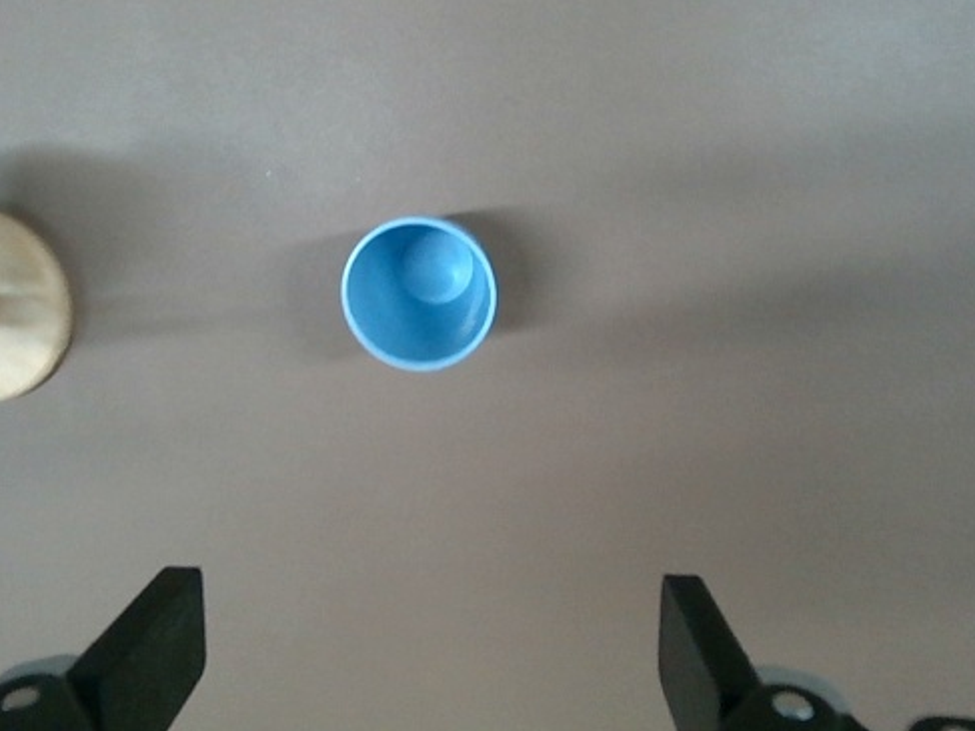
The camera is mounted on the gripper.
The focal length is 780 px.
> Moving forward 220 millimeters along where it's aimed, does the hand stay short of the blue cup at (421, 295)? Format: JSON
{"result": true}
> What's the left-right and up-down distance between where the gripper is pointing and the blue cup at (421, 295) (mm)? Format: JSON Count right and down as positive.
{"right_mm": -30, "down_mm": -52}
